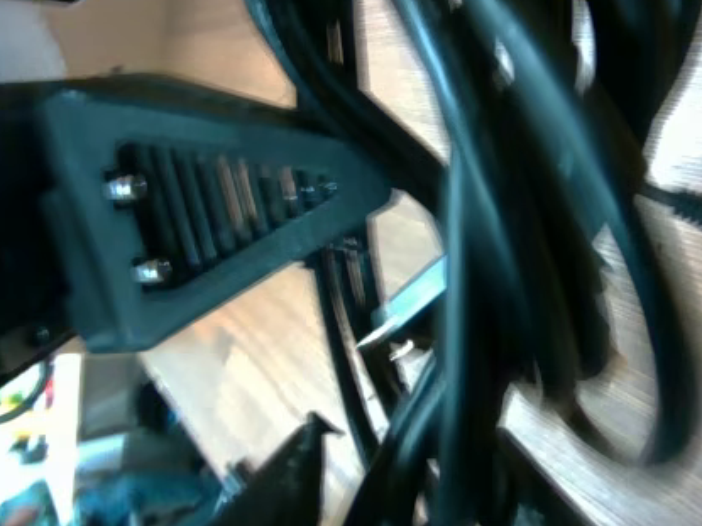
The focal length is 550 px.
(1) Depth estimate for pixel [54, 408], please. Answer in mm.
Solution: 2149
(2) Depth estimate for pixel [618, 210], please. Answer in mm.
Solution: 79
(3) Depth estimate for pixel [237, 217], please. Answer in mm.
Solution: 129
